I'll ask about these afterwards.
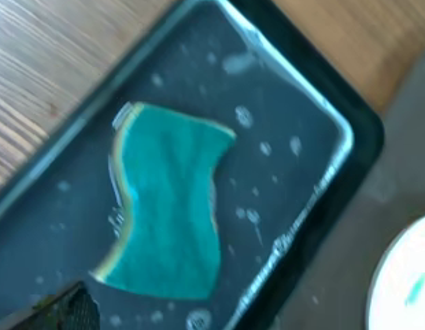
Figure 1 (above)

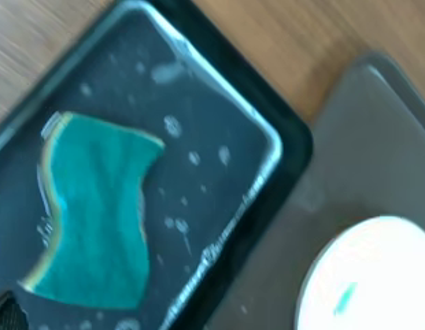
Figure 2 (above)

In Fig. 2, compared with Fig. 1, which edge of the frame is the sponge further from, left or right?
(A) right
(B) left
A
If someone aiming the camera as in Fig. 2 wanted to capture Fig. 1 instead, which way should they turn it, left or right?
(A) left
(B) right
A
